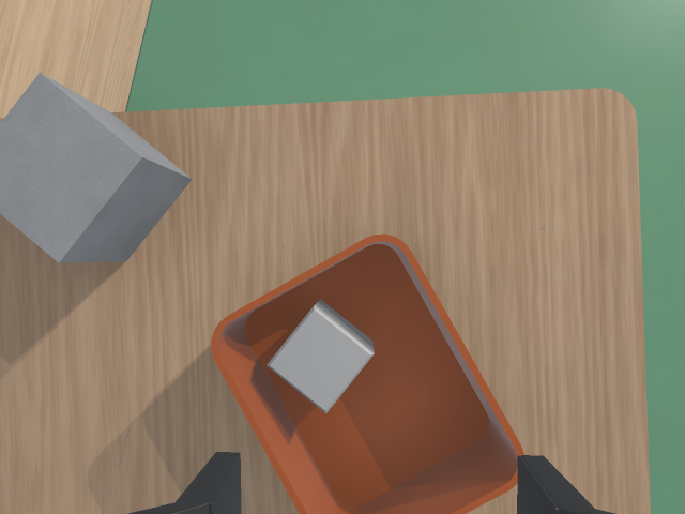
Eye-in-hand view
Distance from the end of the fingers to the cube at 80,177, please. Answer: The gap is 16.8 centimeters.
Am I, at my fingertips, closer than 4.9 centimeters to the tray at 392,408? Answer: No
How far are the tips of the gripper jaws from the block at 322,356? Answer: 8.4 centimeters, roughly.
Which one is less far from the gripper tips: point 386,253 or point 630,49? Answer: Point 386,253 sits closer.
